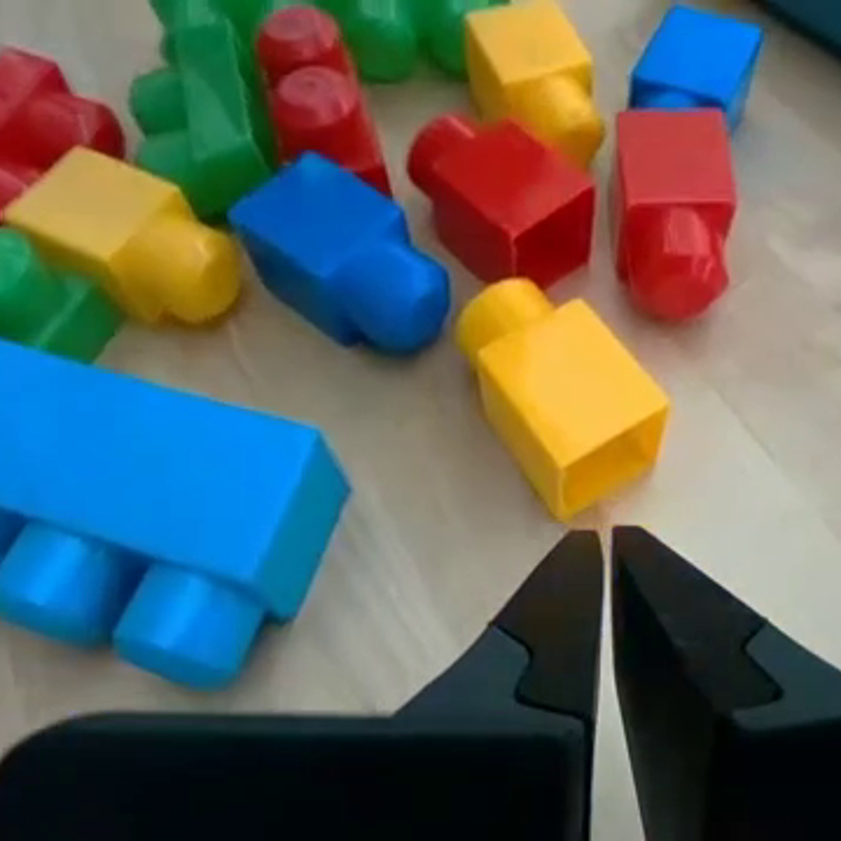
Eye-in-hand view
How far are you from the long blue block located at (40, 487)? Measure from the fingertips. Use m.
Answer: 0.130 m
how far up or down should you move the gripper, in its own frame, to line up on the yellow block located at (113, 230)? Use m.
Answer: 0.034 m up
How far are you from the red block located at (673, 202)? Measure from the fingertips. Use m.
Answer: 0.126 m
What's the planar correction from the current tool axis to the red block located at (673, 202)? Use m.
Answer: 0.028 m right and 0.041 m up
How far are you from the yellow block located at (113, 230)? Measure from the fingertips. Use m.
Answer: 0.170 m
